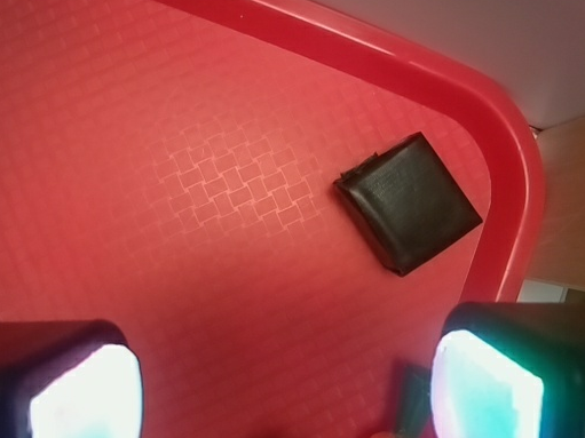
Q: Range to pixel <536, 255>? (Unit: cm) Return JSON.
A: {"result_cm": 17.2}
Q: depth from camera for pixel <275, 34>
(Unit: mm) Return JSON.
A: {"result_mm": 173}
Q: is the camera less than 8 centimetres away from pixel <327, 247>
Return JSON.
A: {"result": false}
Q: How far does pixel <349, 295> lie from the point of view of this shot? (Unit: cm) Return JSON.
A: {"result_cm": 18.1}
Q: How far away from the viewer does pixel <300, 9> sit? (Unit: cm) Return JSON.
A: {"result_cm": 16.5}
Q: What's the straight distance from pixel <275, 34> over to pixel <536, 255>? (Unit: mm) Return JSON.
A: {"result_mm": 157}
